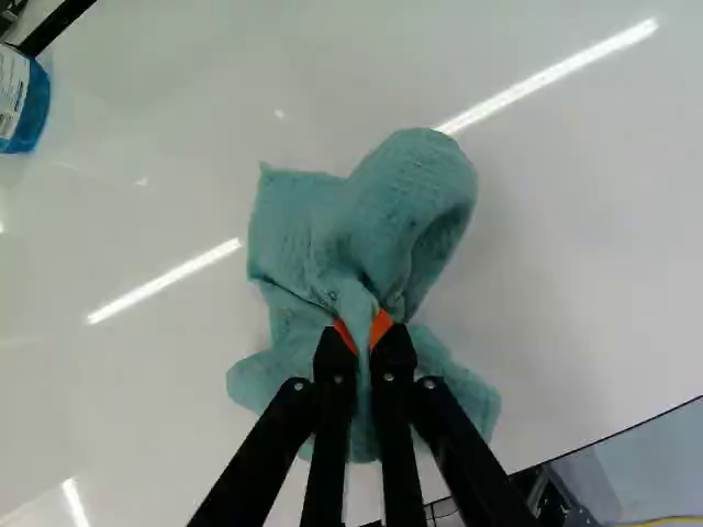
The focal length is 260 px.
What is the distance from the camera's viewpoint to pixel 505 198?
195 millimetres

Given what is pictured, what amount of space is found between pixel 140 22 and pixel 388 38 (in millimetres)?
264

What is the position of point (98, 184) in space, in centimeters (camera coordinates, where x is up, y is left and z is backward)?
(9.1, 27.1, -26.3)

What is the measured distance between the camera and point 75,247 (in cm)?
26.7

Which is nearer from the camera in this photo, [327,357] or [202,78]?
[327,357]

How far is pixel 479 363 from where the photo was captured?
0.644ft

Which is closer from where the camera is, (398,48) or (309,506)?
(309,506)

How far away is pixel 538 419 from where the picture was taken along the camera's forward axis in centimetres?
18.9

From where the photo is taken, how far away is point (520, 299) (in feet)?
0.63

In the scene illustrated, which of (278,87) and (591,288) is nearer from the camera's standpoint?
(591,288)

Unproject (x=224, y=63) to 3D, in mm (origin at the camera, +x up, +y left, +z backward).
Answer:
(194, 127, -238)

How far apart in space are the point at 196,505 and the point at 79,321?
0.718 feet

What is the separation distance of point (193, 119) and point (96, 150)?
12.1 cm

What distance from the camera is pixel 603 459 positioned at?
842 millimetres

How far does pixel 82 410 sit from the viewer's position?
0.26 metres

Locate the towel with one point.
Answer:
(412, 203)

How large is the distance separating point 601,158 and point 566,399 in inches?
6.89

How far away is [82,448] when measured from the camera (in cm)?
26.3
